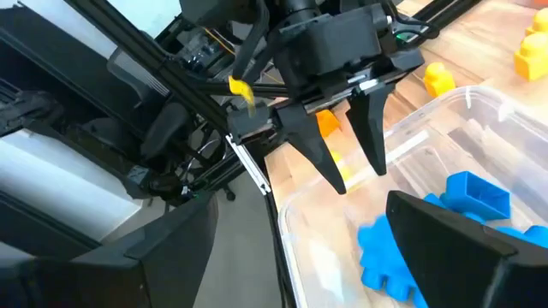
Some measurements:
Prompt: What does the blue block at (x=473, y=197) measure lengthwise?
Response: Looks like 7.1 cm.

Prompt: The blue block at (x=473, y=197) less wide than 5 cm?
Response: yep

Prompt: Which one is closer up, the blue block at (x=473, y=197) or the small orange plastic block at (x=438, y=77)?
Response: The blue block is closer.

